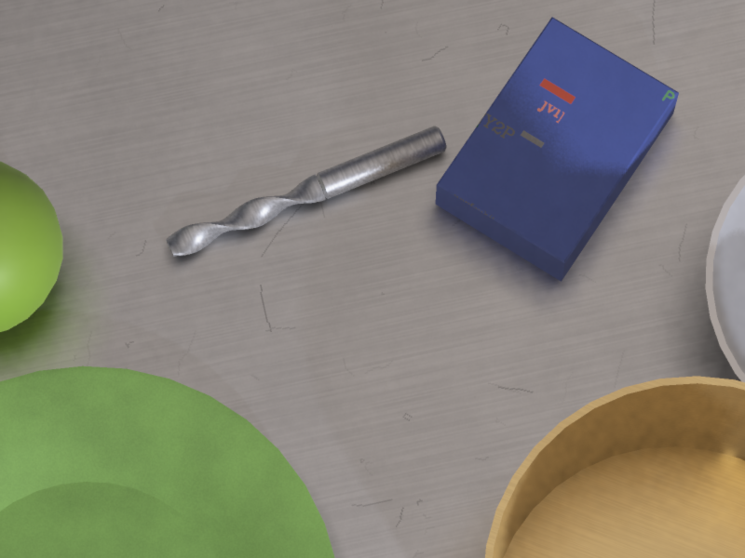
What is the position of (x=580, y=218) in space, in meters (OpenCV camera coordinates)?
(0.089, -0.026, 1.285)

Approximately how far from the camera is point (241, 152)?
1.323 metres

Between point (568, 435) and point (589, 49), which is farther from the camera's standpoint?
point (589, 49)

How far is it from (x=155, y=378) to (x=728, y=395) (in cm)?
24.5

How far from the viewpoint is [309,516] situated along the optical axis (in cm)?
125.1

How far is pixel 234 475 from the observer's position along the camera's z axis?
1.263m

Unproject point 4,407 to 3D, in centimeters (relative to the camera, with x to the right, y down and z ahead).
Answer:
(-15.6, 5.5, 126.8)

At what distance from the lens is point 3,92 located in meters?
1.332

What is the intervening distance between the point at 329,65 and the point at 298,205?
6.8 cm

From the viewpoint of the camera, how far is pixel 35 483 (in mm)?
1272

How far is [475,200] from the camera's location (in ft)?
4.222

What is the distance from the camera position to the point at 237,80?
133.3cm

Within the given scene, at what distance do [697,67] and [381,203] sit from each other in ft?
0.509

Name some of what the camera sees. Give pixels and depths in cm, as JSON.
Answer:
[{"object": "box", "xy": [556, 148], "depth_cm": 129.4}]

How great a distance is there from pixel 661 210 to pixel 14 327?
0.943 ft

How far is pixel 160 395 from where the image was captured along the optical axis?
1269 mm

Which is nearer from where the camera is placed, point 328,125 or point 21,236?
point 21,236
